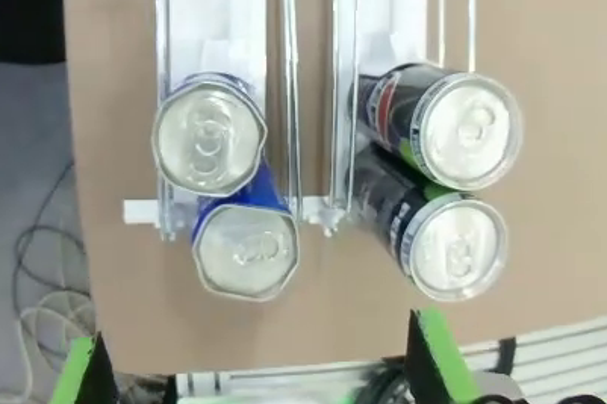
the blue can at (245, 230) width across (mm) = 50
